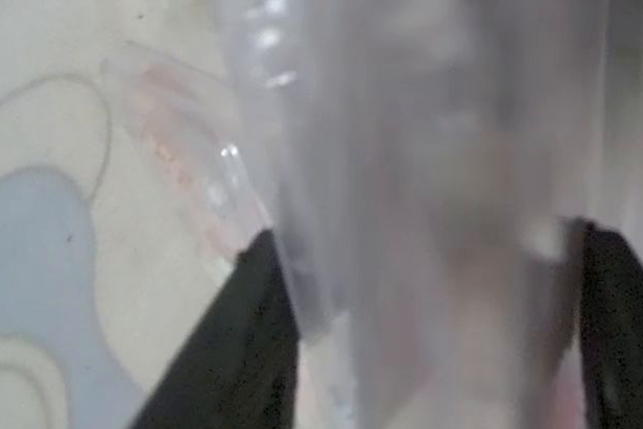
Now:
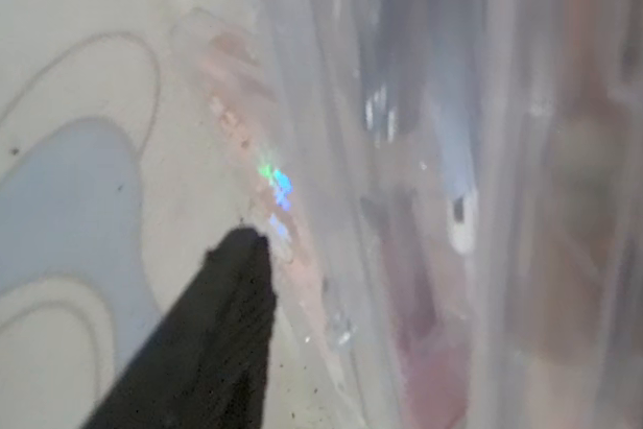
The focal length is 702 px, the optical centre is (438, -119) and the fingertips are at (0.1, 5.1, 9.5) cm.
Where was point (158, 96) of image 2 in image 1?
[110, 139]
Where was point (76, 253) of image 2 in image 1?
[21, 310]
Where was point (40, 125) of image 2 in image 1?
out of view
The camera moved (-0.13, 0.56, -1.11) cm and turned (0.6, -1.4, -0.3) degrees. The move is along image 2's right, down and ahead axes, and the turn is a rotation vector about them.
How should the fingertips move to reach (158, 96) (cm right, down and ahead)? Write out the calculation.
Same point in image 1: (110, 139)
Lens distortion: small
Corrected for the turn = (110, 139) rotated by (-0.6, 1.4, 0.3) degrees = (128, 143)
Disparity in y = 143 - 96 = 47 px
Pixels from centre = 143 - (-119) = 262 px
Depth = (focal length * move down - pixels from centre * move ahead) / disparity = (702 * 0.56 - 262 * (-1.11)) / 47 = (393.12 - (-290.82)) / 47 = 683.94 / 47 = 14.6 cm
Right of the camera: about -5.8 cm
Down from the camera: about 4.2 cm
From the fingertips = (right, down, depth) - fingertips = (-5.8, 4.2, 14.6) - (0.1, 5.1, 9.5) = (-5.9, -0.9, 5.1) cm
Between the fingers? no
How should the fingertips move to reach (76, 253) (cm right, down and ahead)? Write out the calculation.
Same point in image 1: (21, 310)
Lens distortion: small
Corrected for the turn = (21, 310) rotated by (-0.6, 1.4, 0.3) degrees = (39, 312)
Disparity in y = 312 - 253 = 59 px
Pixels from centre = 312 - (-119) = 431 px
Depth = (focal length * move down - pixels from centre * move ahead) / disparity = (702 * 0.56 - 431 * (-1.11)) / 59 = (393.12 - (-478.41)) / 59 = 871.53 / 59 = 14.8 cm
Right of the camera: about -7.6 cm
Down from the camera: about 7.3 cm
From the fingertips = (right, down, depth) - fingertips = (-7.6, 7.3, 14.8) - (0.1, 5.1, 9.5) = (-7.7, 2.2, 5.3) cm
Between the fingers? no
